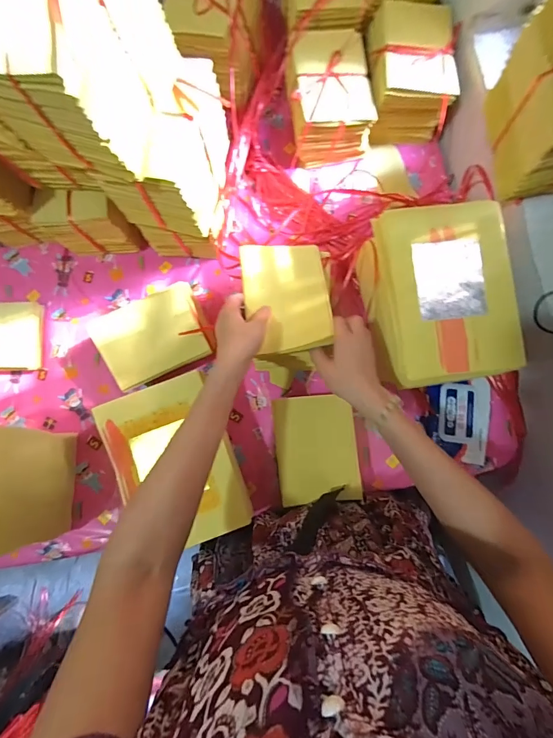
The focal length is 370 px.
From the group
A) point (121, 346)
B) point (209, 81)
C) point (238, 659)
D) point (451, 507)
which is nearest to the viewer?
point (238, 659)

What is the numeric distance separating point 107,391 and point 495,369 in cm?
62.4

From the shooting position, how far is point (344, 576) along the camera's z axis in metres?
0.311

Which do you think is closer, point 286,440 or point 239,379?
point 239,379

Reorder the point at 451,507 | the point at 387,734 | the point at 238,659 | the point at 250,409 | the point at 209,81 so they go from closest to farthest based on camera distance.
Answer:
the point at 387,734, the point at 238,659, the point at 451,507, the point at 209,81, the point at 250,409

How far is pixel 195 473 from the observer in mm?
373

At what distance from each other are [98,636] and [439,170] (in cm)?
84.3

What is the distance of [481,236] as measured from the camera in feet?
1.655

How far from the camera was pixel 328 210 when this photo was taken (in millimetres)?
702

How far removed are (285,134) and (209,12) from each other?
0.214m

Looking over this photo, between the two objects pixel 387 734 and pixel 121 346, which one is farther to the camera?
pixel 121 346

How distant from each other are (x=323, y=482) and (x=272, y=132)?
2.155ft

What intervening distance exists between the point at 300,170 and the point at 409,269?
0.354m

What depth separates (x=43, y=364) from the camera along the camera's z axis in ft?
2.168

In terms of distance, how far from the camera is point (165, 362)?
602 mm

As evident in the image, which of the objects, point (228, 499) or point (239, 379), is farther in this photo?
point (228, 499)

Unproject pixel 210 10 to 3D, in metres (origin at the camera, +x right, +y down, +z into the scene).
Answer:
(-0.104, -0.570, 0.591)

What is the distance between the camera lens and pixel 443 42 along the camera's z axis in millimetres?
619

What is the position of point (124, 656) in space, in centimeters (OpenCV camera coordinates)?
(-9.9, 18.8, 24.3)

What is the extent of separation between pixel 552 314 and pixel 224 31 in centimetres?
66.0

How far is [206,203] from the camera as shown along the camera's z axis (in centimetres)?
53.9

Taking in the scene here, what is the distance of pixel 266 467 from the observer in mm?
641

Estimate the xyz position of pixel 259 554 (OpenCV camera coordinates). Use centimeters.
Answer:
(-2.0, 22.2, 44.5)
